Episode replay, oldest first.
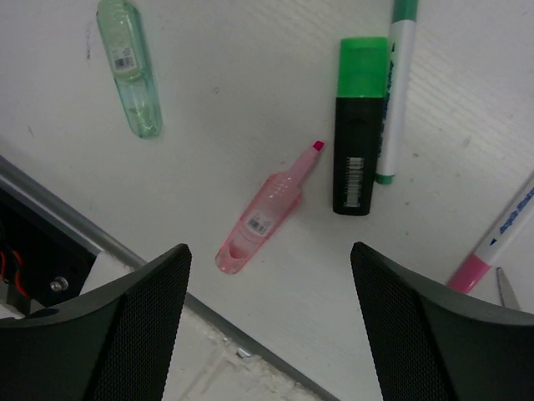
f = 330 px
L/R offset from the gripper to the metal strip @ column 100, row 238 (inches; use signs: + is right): -5.6
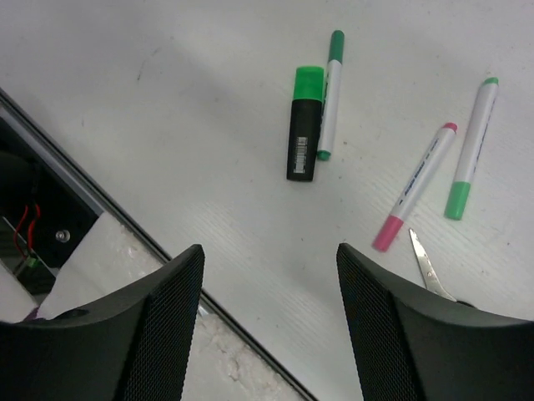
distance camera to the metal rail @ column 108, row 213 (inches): 13.1
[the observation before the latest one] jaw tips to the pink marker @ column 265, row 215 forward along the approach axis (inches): 2.3
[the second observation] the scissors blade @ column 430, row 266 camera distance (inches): 10.6
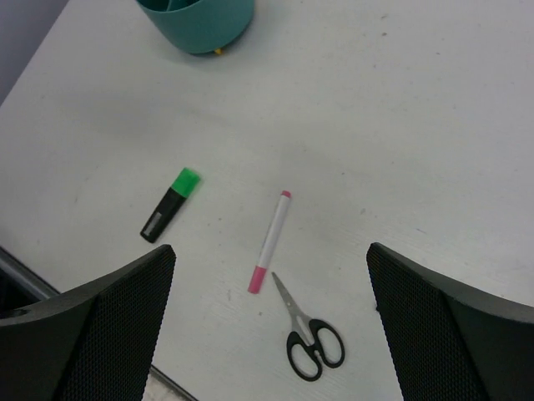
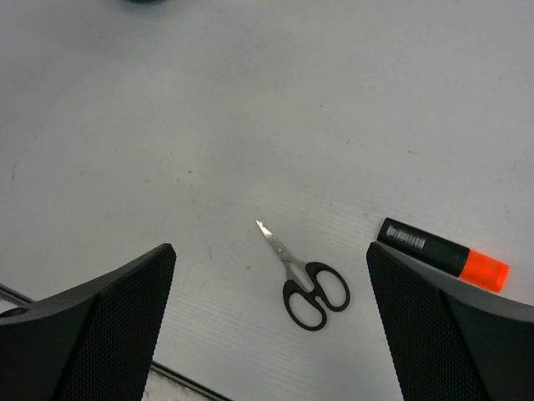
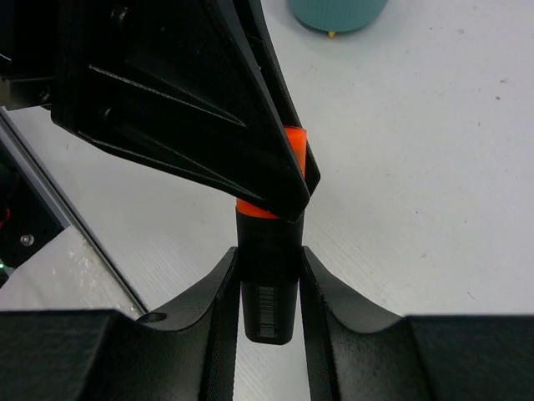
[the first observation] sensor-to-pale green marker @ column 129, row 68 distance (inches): 8.4
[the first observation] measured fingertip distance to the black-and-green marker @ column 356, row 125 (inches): 3.6
